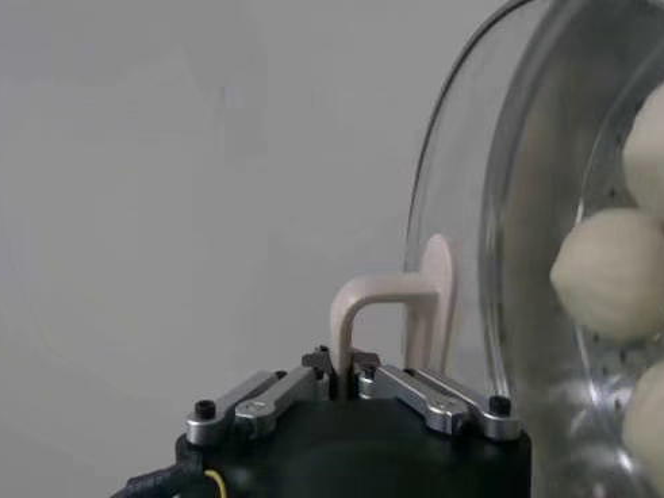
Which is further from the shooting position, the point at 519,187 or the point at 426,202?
the point at 426,202

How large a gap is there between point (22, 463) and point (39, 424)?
0.06m

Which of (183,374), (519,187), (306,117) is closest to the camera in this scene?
(519,187)

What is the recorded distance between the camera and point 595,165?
0.31m

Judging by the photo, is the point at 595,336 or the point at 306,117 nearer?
the point at 595,336

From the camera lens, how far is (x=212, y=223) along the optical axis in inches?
20.31

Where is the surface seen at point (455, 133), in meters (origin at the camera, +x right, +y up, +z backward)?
(0.136, 0.128, -0.499)

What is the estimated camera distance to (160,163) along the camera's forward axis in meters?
0.51

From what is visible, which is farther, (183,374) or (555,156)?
(183,374)

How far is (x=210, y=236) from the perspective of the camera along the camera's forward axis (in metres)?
0.52

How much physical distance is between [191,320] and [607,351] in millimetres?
424

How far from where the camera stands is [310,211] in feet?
1.68

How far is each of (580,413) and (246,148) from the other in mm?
403

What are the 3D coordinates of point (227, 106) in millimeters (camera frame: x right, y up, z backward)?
(-118, 161, -498)

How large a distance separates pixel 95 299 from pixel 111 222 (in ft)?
0.32

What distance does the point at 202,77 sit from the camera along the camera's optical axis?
0.50 meters

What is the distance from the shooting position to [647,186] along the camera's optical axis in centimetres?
20.9

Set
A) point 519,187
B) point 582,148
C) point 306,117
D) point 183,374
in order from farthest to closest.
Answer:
point 183,374 > point 306,117 > point 519,187 > point 582,148

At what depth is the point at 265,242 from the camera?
1.697 ft

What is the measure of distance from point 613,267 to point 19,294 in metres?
0.62

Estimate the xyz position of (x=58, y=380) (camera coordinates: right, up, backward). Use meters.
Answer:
(-0.349, -0.168, -0.548)

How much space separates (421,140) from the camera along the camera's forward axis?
0.50 m
